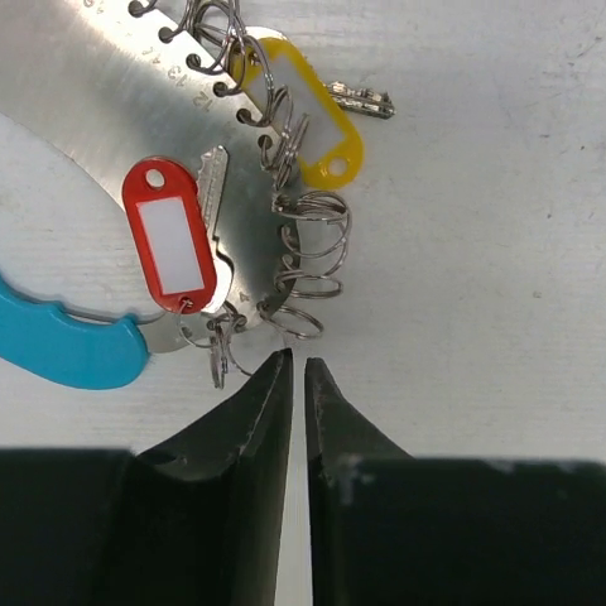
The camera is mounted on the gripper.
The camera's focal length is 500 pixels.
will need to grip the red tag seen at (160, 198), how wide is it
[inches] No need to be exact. 1
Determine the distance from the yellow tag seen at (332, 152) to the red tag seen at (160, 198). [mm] 55
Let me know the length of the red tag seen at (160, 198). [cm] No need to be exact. 5
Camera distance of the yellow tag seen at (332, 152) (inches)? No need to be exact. 6
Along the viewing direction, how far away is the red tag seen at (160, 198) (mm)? 150
